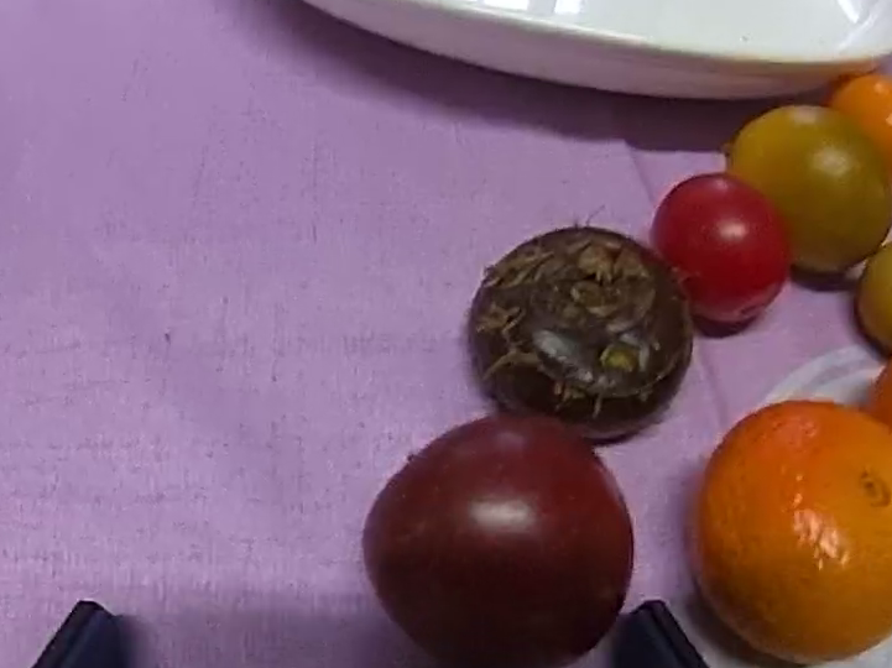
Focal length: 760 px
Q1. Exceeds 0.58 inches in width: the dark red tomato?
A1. yes

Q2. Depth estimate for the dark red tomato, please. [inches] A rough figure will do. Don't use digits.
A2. four inches

